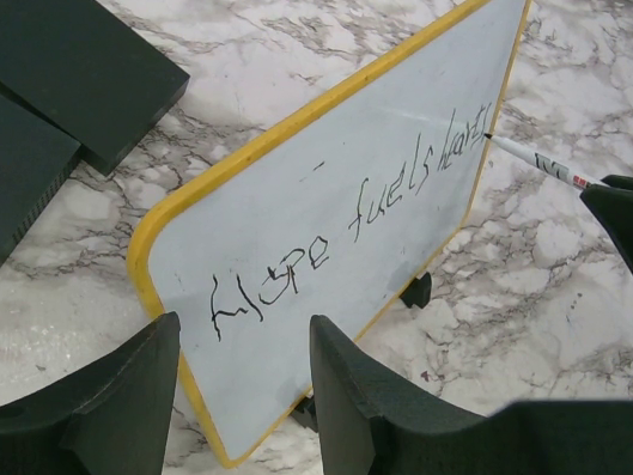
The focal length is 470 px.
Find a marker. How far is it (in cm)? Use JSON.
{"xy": [570, 176], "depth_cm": 30.9}
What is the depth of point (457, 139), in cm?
30.4
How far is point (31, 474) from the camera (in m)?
0.056
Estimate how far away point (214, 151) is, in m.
0.375
